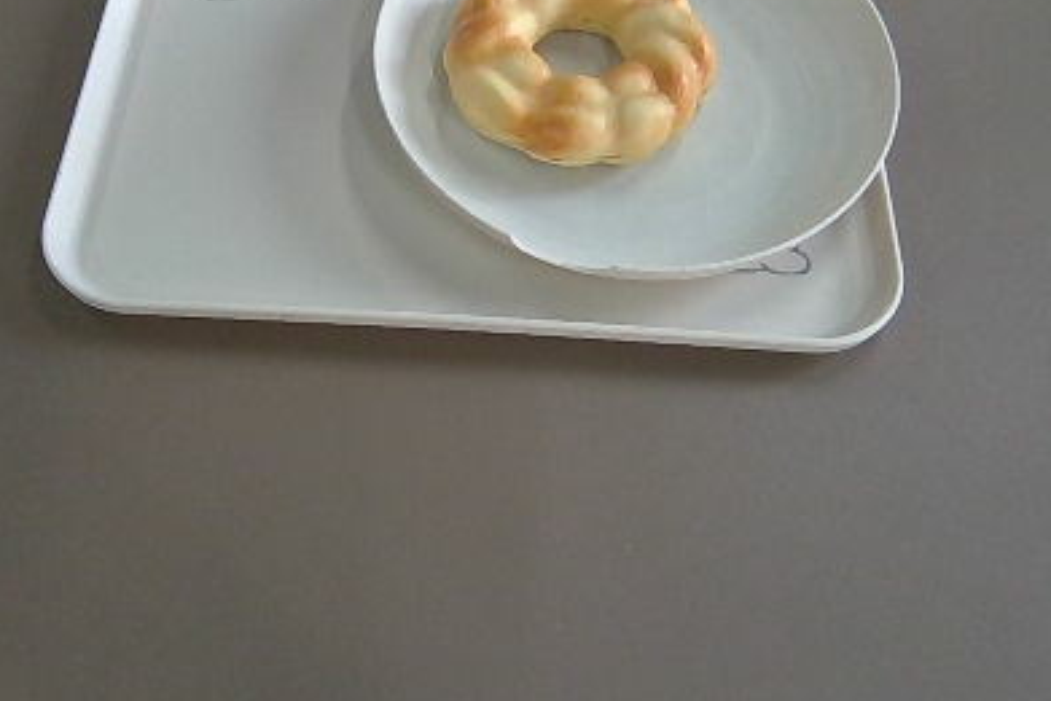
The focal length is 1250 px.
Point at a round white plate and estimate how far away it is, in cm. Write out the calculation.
Location: (786, 141)
Opposite edges: (377, 77), (896, 77)
Apparent size = 896 - 377 = 519 px
Real size ≈ 20.6 cm
Distance = focal length × real size / apparent size = 1250 × 20.6 / 519 = 49.6 cm
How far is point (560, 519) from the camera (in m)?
0.402
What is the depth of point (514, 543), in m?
0.397
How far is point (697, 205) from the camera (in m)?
0.474
